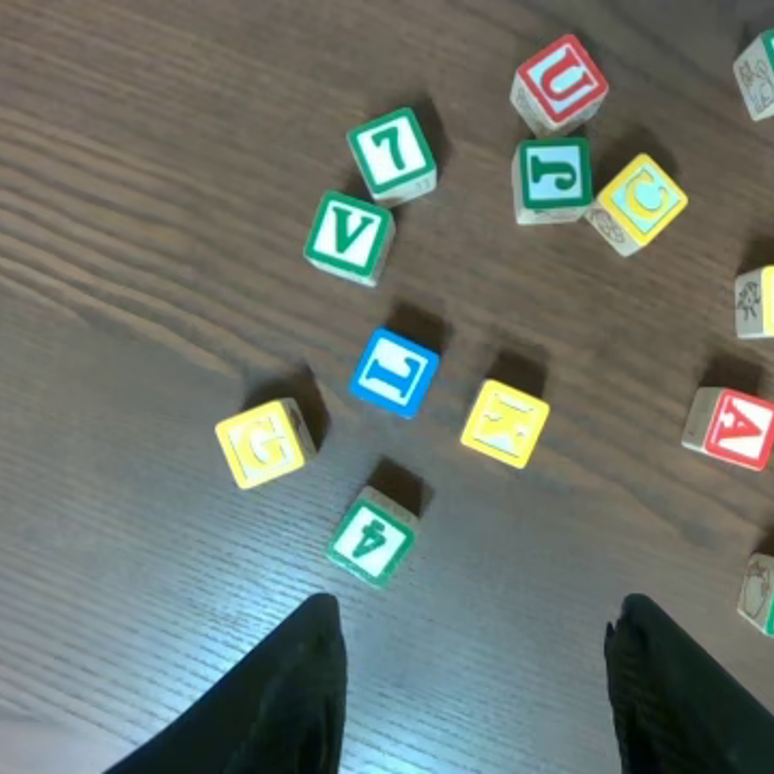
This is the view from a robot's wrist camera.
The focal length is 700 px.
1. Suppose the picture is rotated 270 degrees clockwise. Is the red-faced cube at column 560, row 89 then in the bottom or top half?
Top.
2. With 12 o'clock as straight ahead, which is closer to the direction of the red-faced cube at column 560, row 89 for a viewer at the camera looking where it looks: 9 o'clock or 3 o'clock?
3 o'clock.
